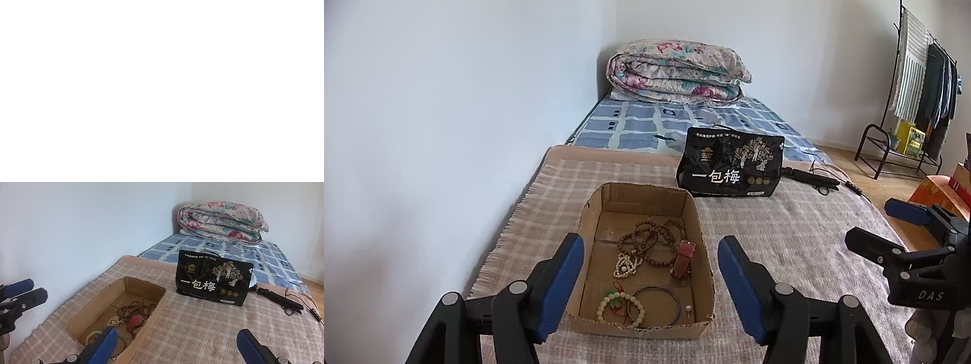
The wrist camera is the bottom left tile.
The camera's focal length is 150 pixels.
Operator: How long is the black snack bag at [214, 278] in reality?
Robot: 0.238 m.
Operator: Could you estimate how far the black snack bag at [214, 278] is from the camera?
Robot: 0.451 m.
